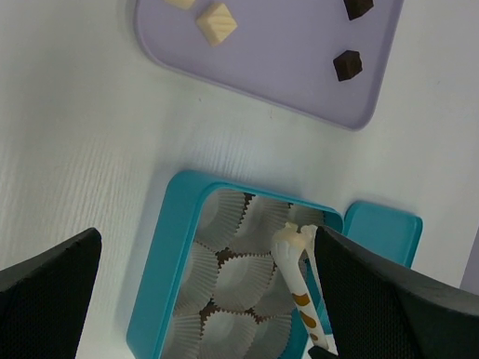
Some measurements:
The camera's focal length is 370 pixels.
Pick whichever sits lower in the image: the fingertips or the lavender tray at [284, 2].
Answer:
The fingertips.
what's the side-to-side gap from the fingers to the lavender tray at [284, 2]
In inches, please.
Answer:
Right: 3.0 in.
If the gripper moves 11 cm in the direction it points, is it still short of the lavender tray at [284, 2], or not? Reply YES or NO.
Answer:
YES.
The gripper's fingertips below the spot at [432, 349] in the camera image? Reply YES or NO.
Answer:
NO.
